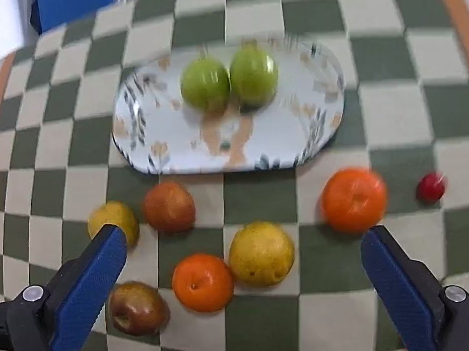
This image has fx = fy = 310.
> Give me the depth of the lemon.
The camera is 25.9 centimeters from the lemon.
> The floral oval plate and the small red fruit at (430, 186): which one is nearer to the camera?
The small red fruit sits closer.
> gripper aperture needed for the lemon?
Maybe 6.1 centimeters.
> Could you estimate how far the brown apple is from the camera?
Roughly 26.5 centimeters from the viewpoint.
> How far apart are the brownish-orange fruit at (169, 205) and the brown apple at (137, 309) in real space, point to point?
About 11.3 centimeters apart.
